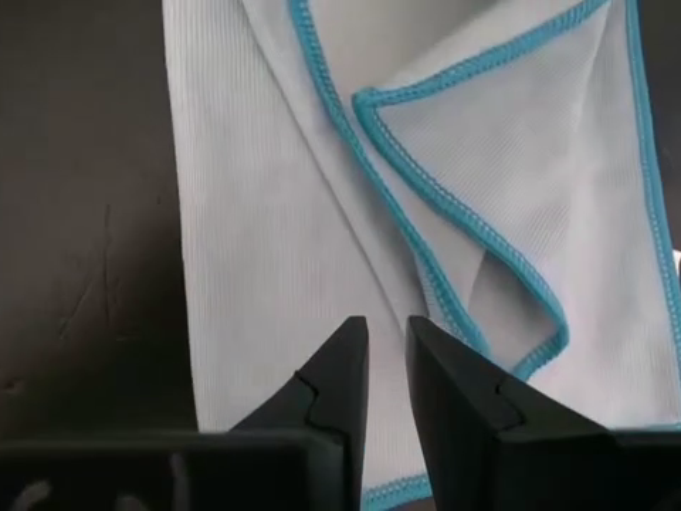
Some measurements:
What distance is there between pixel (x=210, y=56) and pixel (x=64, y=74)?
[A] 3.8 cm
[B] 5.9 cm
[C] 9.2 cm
[A]

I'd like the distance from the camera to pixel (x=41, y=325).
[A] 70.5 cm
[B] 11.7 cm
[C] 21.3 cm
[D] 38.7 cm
[B]

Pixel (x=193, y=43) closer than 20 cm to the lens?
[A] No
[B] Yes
[B]

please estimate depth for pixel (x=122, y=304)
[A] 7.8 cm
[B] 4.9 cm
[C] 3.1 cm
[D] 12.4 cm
[D]

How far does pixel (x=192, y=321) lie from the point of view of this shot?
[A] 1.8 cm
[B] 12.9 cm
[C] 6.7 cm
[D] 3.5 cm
[B]

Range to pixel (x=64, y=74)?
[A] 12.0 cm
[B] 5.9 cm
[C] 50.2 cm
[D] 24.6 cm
[A]

